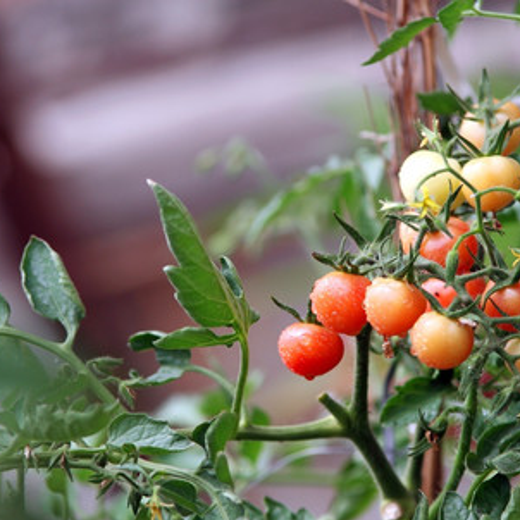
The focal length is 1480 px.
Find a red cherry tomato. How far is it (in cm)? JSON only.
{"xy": [310, 348], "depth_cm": 53.7}
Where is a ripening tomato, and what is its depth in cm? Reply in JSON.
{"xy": [441, 243], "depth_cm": 51.6}
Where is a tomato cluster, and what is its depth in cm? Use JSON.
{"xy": [438, 264], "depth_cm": 51.2}
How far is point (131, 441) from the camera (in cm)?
52.1
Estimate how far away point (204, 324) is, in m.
0.526
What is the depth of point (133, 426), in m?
0.521
